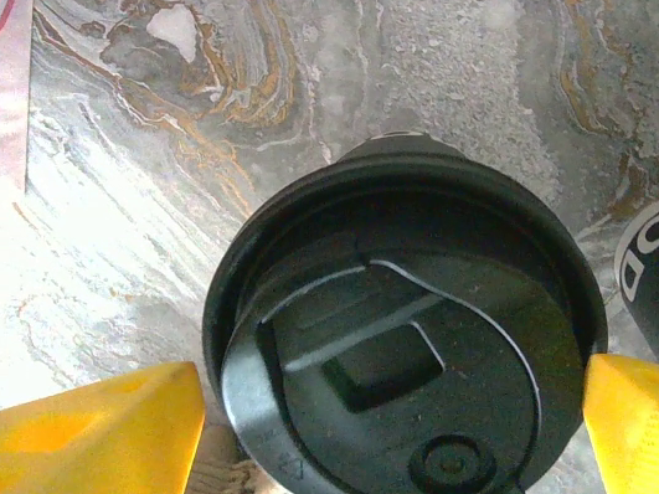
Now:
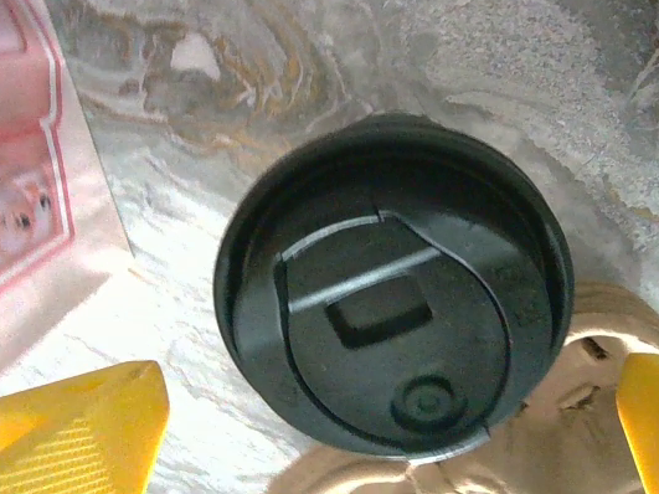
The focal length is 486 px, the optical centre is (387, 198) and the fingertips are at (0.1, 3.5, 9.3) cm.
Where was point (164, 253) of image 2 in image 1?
[60, 205]
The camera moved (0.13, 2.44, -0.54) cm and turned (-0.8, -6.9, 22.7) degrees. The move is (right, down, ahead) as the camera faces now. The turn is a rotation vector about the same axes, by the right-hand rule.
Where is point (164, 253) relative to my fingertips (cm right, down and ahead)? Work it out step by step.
In image 1: (60, 205)
Lens distortion: small
Without the rotation = (60, 205) rotated by (0.8, 6.9, -22.7) degrees = (162, 304)
Parallax in y = 304 - 253 = 51 px
Pixels from centre = 304 - 198 = 106 px
Depth = (focal length * move down - pixels from centre * move ahead) / parallax = (486 * 2.44 - 106 * (-0.54)) / 51 = (1185.84 - (-57.24)) / 51 = 1243.08 / 51 = 24.4 cm
Right of the camera = (x - centre x) * depth / focal length = (164 - 387) * 24.4 / 486 = -11.2 cm
Down from the camera = (y - centre y) * depth / focal length = (253 - 198) * 24.4 / 486 = 2.8 cm
From the fingertips = (right, down, depth) - fingertips = (-11.2, 2.8, 24.4) - (0.1, 3.5, 9.3) = (-11.3, -0.7, 15.1) cm
If I closed now, would that point be between the fingertips? no
